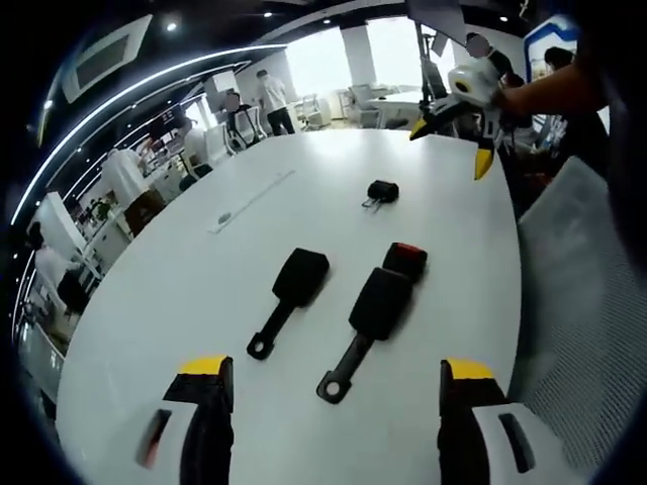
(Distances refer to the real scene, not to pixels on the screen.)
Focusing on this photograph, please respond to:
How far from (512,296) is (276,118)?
12.731ft

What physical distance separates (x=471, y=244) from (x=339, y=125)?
13.144 ft

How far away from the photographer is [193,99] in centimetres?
288.0

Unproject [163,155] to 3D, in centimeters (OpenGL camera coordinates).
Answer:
(-287.9, 172.4, -242.3)

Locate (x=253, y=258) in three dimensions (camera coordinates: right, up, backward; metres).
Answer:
(-0.140, -0.001, -0.351)

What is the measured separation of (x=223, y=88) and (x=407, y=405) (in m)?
5.067

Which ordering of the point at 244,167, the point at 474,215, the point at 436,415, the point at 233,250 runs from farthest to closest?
the point at 244,167 > the point at 233,250 > the point at 474,215 > the point at 436,415

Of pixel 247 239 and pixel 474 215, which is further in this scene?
pixel 247 239

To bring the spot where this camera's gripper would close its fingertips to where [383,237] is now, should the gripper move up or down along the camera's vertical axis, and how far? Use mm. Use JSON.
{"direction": "up", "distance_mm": 89}

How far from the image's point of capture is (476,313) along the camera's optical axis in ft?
0.702

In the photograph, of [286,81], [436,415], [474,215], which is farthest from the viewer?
[286,81]

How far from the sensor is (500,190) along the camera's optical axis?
36.5 centimetres

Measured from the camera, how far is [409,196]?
391 mm

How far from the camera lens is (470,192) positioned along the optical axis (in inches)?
14.66

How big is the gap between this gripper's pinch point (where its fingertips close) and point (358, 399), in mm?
110

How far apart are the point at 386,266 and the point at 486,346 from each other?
0.163 meters

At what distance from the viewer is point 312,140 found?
76.6 centimetres

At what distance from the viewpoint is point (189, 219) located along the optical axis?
52.7cm

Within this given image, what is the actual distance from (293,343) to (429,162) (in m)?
0.524

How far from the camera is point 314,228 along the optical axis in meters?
0.371

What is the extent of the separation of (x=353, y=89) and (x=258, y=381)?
3.365m

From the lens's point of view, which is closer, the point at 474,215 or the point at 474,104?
the point at 474,104

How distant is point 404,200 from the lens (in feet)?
1.259

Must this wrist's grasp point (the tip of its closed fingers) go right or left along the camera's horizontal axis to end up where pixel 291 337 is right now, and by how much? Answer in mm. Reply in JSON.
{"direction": "left", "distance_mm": 56}

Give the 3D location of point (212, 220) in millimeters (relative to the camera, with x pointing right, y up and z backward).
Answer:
(-312, 95, -481)

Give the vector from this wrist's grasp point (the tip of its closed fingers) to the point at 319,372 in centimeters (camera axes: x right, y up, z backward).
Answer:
(-2.0, -6.6, -9.3)
